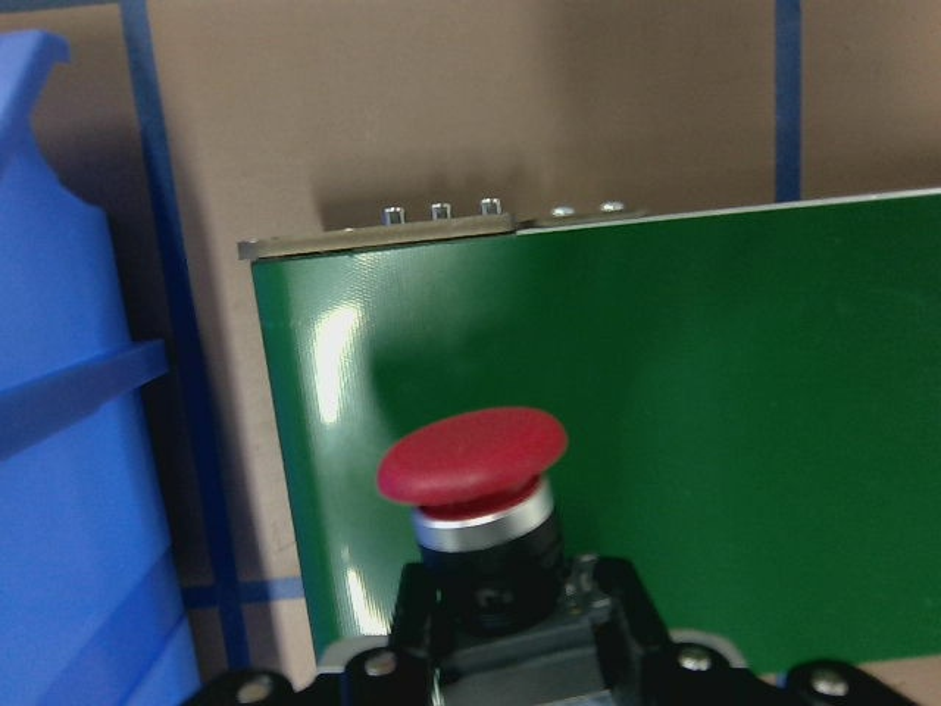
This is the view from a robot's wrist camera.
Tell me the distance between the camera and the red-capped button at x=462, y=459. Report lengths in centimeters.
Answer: about 14.4 cm
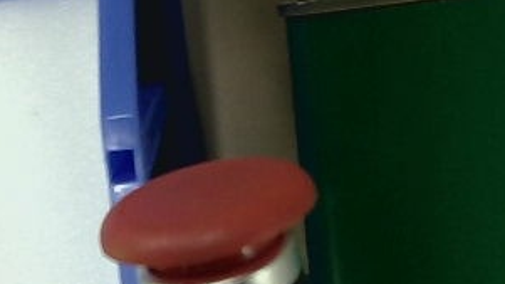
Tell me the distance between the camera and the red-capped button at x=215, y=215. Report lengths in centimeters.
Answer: about 14.4 cm
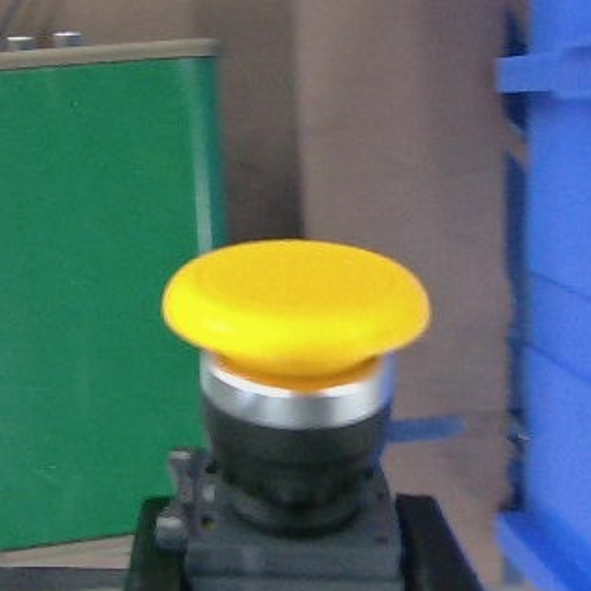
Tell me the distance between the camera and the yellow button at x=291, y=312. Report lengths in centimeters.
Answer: about 13.1 cm
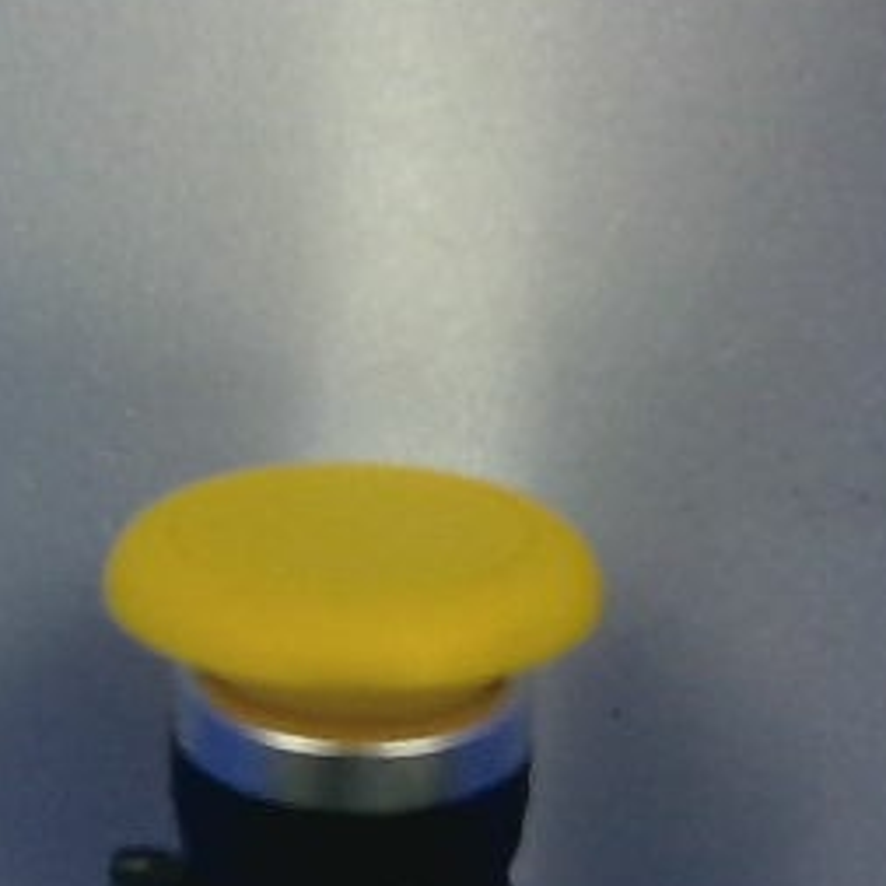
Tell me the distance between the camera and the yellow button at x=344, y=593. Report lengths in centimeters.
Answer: about 13.2 cm
